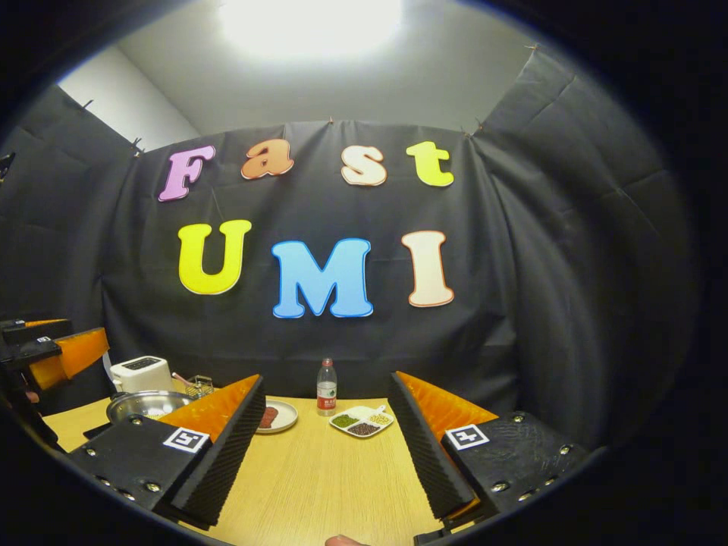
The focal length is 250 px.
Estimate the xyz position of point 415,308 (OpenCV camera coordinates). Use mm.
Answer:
(186, 139, 840)

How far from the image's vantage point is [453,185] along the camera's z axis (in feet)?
3.085

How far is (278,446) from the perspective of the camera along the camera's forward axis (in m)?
0.438

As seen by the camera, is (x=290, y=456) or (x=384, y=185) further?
(x=384, y=185)

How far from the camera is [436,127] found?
1.075 meters

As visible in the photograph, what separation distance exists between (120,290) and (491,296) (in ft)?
5.130

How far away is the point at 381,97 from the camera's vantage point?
1.888 meters

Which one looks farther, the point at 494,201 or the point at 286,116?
the point at 286,116

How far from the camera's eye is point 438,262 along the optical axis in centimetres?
86.8

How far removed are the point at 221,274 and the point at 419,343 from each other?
0.785 meters

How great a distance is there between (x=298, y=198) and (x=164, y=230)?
0.649m

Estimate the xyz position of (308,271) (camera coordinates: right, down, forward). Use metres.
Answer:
(-0.195, -0.005, 0.840)

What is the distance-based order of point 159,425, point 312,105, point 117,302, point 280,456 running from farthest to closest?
point 312,105 → point 117,302 → point 280,456 → point 159,425

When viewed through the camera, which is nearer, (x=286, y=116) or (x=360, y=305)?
(x=360, y=305)

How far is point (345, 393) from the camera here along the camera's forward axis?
2.549ft

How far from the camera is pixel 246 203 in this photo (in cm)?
87.1

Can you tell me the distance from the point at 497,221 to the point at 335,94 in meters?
2.211

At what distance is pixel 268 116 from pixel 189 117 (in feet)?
2.996

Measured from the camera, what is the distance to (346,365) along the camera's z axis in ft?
2.617

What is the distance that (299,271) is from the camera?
83.8 centimetres

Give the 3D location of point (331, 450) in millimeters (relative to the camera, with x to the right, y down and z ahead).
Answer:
(-55, 493, 442)

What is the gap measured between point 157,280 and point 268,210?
0.603 metres

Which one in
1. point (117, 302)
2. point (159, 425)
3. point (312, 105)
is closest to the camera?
point (159, 425)
